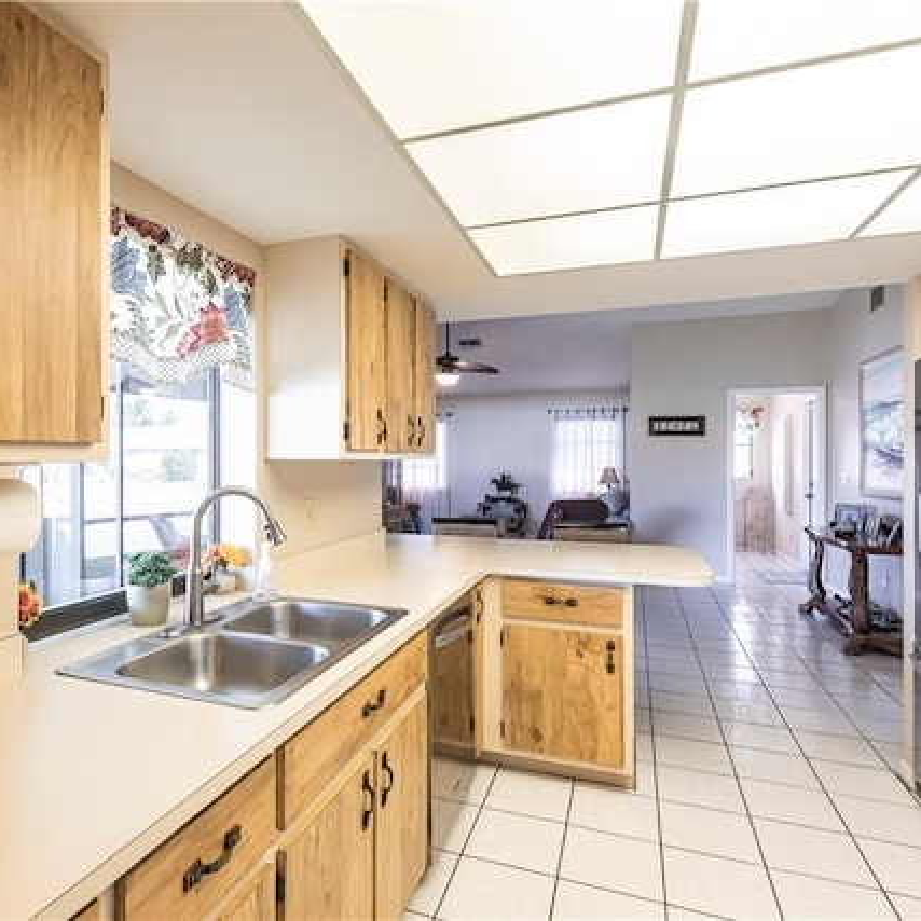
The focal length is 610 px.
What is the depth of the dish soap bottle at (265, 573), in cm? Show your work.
Edges: (262, 541), (264, 600)
Physical size ≈ 19.1 cm
Size in the image = √((264 − 262)² + (600 − 541)²) = 59 px
Depth = focal length × physical size / size in the image = 610 × 19.1 / 59 = 197.5 cm
